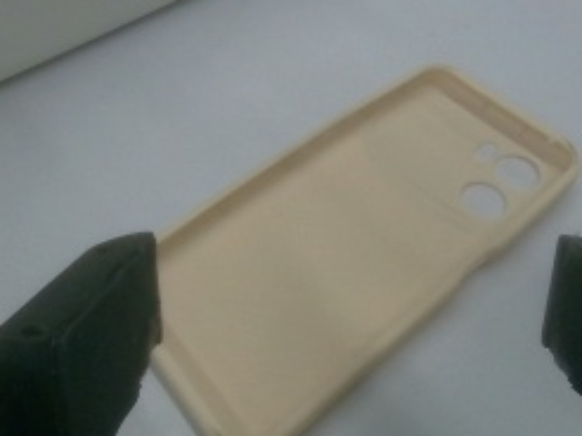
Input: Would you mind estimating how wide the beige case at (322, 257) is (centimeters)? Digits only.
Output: 8.3
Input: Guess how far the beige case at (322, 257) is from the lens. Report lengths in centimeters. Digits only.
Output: 18.4
